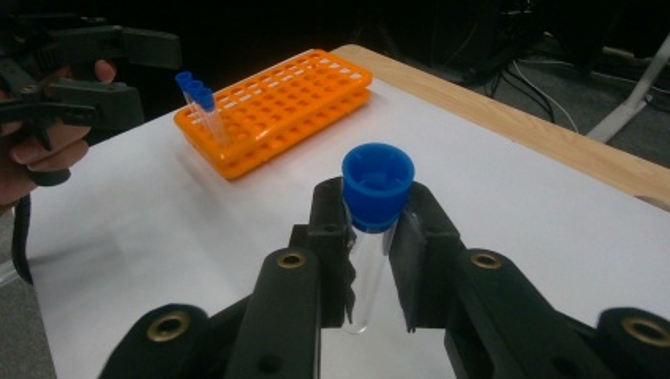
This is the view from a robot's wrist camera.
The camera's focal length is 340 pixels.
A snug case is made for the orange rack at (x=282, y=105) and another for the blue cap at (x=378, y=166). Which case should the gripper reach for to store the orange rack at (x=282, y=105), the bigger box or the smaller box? The bigger box.
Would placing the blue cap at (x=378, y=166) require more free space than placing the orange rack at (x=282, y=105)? No.
